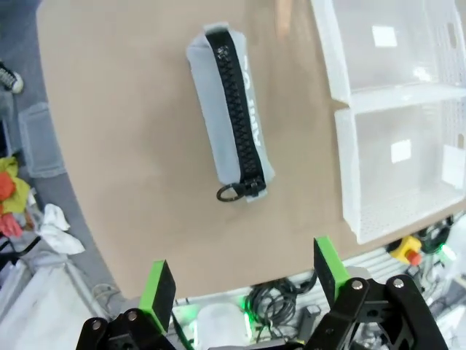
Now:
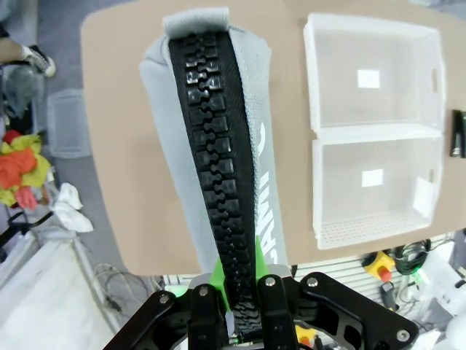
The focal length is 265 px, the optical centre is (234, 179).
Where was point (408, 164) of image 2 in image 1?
[433, 131]
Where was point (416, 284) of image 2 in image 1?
[441, 262]
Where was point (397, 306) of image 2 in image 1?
[423, 288]
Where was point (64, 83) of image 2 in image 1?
[34, 97]
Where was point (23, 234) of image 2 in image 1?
[14, 264]
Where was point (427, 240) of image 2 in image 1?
[450, 215]
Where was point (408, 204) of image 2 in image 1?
[437, 177]
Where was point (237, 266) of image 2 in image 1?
moved
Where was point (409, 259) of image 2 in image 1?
[432, 237]
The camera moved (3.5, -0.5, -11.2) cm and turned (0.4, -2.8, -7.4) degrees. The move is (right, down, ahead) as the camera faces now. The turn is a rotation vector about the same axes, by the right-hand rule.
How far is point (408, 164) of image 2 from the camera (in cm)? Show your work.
Same point in image 1: (433, 131)
Lens distortion: too large to triangulate
Estimated depth ~ 50.8 cm
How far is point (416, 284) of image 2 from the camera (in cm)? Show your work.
Same point in image 1: (441, 262)
Lens distortion: too large to triangulate
Estimated depth ~ 73.8 cm
